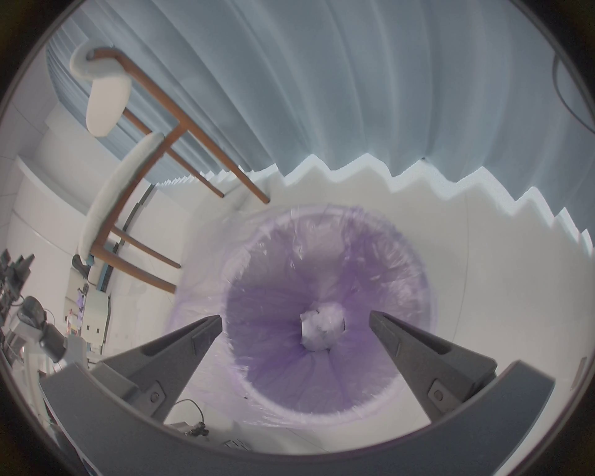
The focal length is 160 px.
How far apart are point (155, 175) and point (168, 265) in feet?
5.76

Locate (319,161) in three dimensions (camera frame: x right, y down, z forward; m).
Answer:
(0.086, -0.288, 0.565)

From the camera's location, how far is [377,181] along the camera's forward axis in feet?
1.46

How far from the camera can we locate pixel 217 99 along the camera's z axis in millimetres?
393

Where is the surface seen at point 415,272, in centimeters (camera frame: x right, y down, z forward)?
(9.2, 2.6, 10.6)

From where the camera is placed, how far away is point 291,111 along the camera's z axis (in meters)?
0.43

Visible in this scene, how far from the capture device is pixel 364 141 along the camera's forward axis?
435 millimetres

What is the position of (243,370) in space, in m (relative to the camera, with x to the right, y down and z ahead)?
(-0.057, 0.140, 0.136)

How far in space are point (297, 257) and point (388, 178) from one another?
16.46 inches

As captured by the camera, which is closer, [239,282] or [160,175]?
[239,282]

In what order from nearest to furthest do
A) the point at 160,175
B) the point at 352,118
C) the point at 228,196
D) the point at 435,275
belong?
1. the point at 435,275
2. the point at 352,118
3. the point at 228,196
4. the point at 160,175

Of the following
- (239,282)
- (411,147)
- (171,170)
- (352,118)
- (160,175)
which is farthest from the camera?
(160,175)

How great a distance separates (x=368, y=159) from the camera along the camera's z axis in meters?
0.47

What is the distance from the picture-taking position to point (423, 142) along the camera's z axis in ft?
1.05

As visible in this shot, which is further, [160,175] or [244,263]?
[160,175]

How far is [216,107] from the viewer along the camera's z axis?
41.9 centimetres

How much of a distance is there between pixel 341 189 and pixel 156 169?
2.06m

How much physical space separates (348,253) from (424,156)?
45.8cm

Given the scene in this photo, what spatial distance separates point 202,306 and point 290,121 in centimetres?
72.2

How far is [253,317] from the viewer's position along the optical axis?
192 millimetres

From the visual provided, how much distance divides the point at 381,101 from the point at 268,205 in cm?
48.4

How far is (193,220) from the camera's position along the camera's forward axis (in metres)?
0.84
